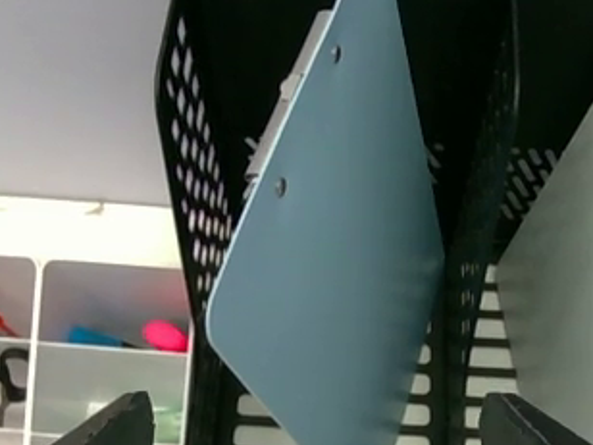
Prompt: What is the distance between the camera and the point at x=555, y=407?
A) 29 cm
B) 47 cm
Response: B) 47 cm

Prompt: So is the point at x=397, y=417 further from the camera than 30 cm, would you say?
A) Yes
B) No
Response: A) Yes

Prompt: What depth does the camera see the point at x=439, y=393 at?
A) 90 cm
B) 54 cm
Response: B) 54 cm

Prompt: At what distance from the camera does the point at x=20, y=66 appear?
A) 206 cm
B) 51 cm
C) 129 cm
D) 81 cm
Response: B) 51 cm

Prompt: Can you tell me whether the point at x=83, y=182 or the point at x=168, y=286 is closer to the camera?
A) the point at x=168, y=286
B) the point at x=83, y=182
Response: A) the point at x=168, y=286

Prompt: camera to the point at x=480, y=139 distance pls
A) 84 cm
B) 45 cm
Response: B) 45 cm

Prompt: If you measured straight from the point at x=83, y=182 to the point at x=480, y=139 with a ruler, what would you get?
A) 33 cm
B) 15 cm
C) 7 cm
Response: A) 33 cm

Prompt: What's the straight distance from the point at x=20, y=66 over to the point at x=168, y=286?
A) 36 cm
B) 18 cm
Response: B) 18 cm

